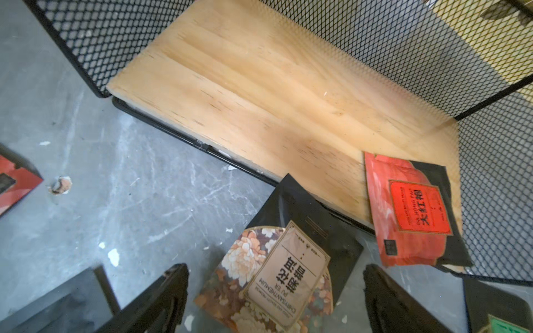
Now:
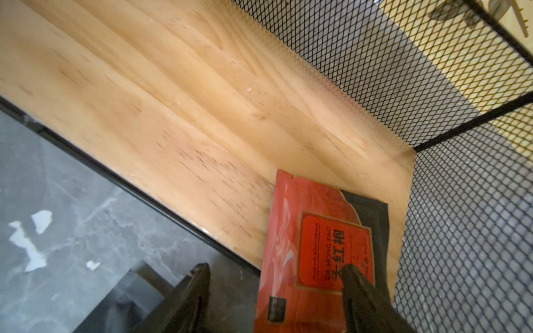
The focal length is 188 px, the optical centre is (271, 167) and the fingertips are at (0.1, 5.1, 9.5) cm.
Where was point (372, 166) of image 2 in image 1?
[426, 138]
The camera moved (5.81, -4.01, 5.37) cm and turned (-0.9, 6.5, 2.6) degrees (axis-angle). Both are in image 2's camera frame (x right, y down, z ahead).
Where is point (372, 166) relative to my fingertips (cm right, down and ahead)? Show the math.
Same point in image 1: (426, 138)
Lens distortion: small
Corrected for the turn = (426, 138) rotated by (0.9, -6.5, -2.6) degrees = (392, 131)
Shift in y = 131 − 166 = -35 px
Pixels from centre = 131 − 167 = -36 px
Depth = (focal length × move down − pixels from centre × move ahead) / shift = (188 × (-4.01) − (-36) × 5.37) / (-35) = (-753.88 − (-193.32)) / (-35) = -560.56 / (-35) = 16.0 cm
Right of the camera = (x − centre x) × depth / focal length = (372 − 271) × 16.0 / 188 = 8.6 cm
Down from the camera = (y − centre y) × depth / focal length = (166 − 167) × 16.0 / 188 = -0.1 cm
Offset = (right, down, depth) − fingertips = (8.6, -0.1, 16.0) − (0.1, 5.1, 9.5) = (8.5, -5.2, 6.5) cm
Between the fingers? no
